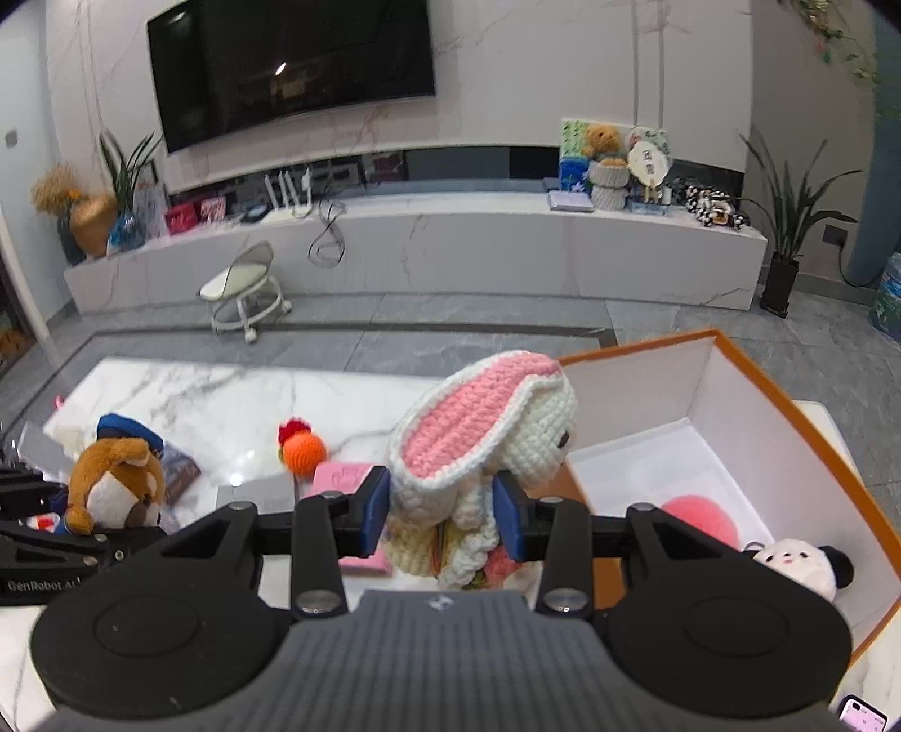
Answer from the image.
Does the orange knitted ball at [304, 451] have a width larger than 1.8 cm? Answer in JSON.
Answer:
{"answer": true}
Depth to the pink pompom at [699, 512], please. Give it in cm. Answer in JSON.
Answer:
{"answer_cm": 24.6}
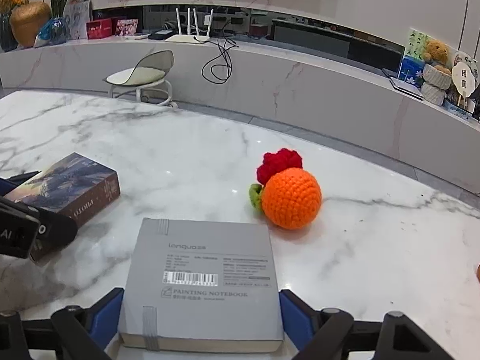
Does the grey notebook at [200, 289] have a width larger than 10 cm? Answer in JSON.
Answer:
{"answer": false}
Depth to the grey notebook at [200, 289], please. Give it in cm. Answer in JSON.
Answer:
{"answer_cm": 13.4}
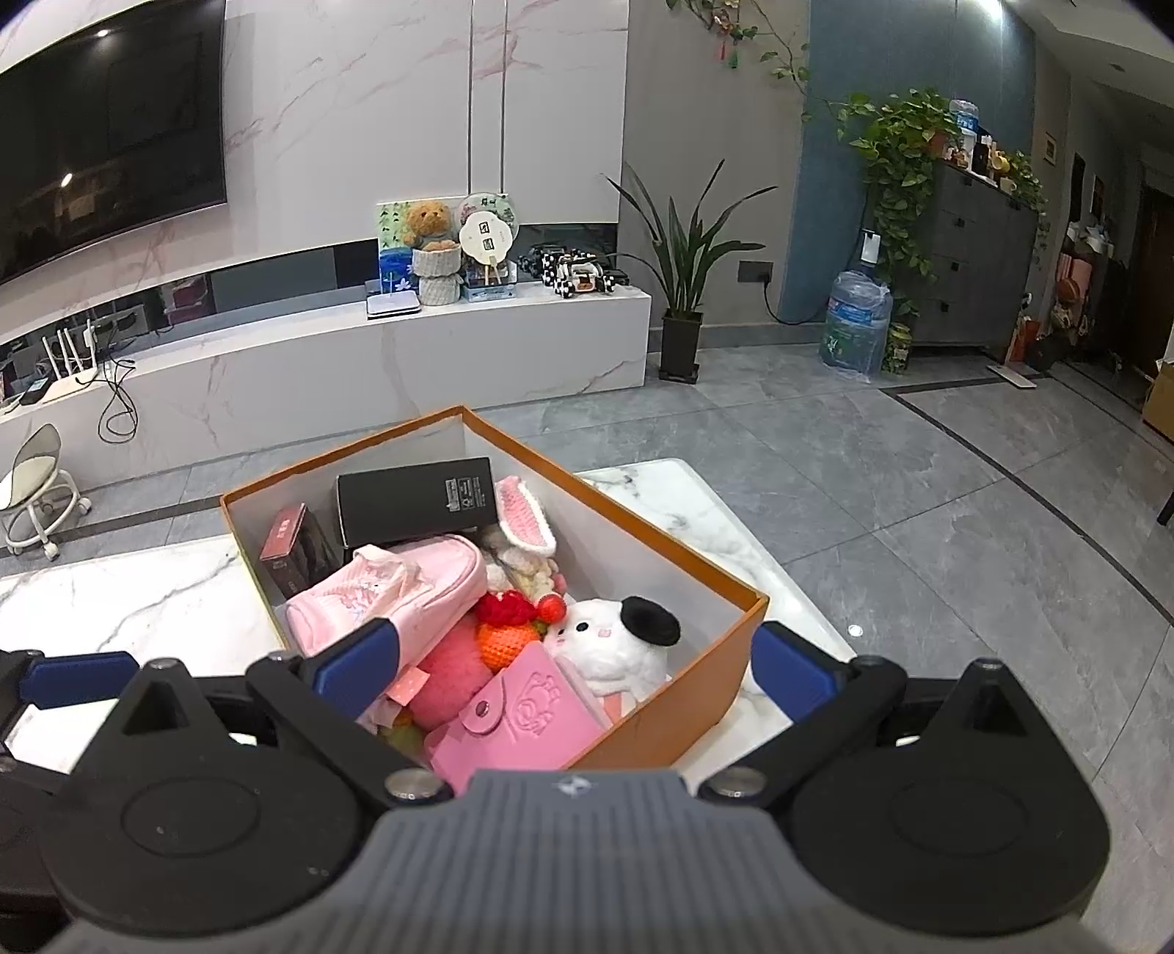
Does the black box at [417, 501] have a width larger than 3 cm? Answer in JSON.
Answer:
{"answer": true}
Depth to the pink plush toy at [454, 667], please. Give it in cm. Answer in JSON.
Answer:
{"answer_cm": 29.9}
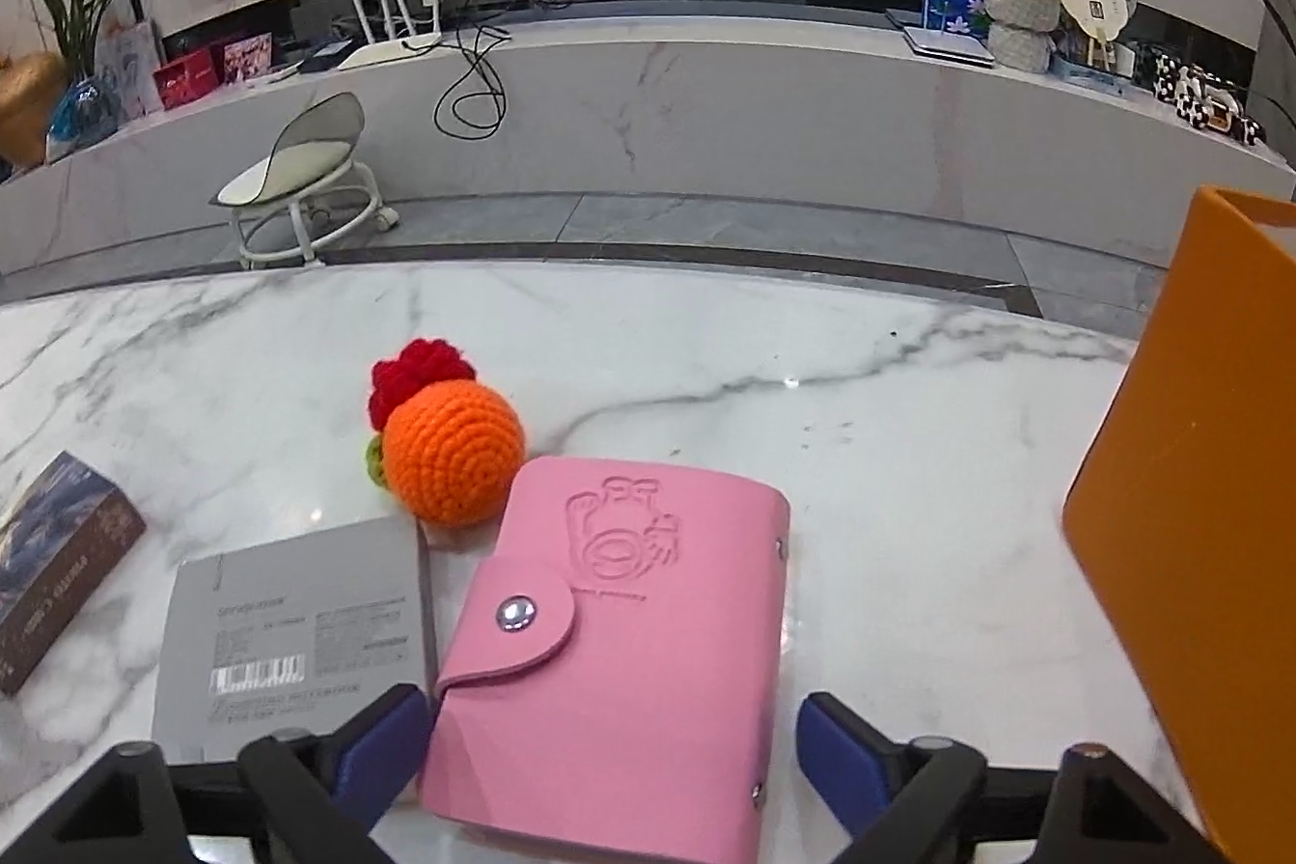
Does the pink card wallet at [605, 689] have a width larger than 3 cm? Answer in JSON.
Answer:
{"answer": true}
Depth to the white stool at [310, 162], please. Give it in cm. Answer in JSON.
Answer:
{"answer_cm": 106.9}
